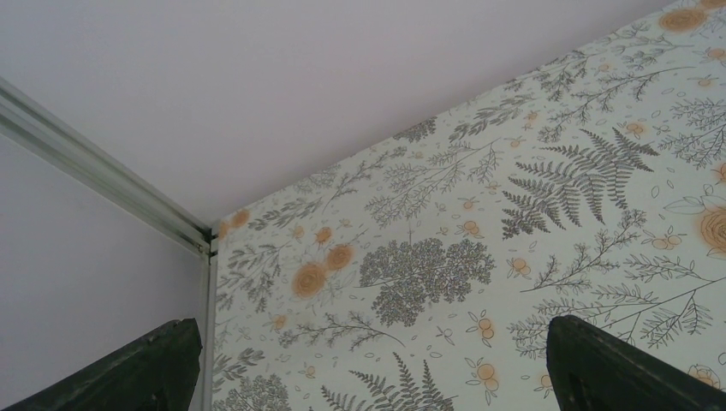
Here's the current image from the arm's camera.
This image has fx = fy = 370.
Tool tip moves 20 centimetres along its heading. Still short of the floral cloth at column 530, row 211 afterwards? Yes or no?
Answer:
yes
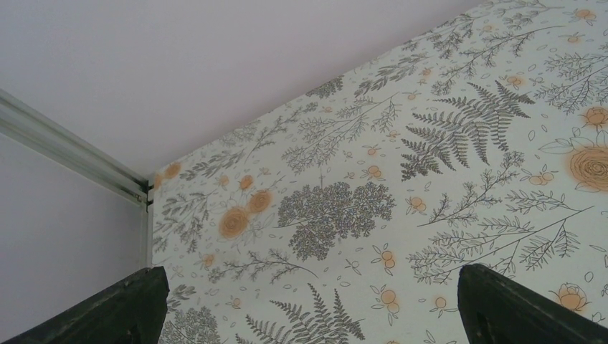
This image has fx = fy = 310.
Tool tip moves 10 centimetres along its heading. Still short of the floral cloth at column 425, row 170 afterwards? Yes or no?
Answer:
yes
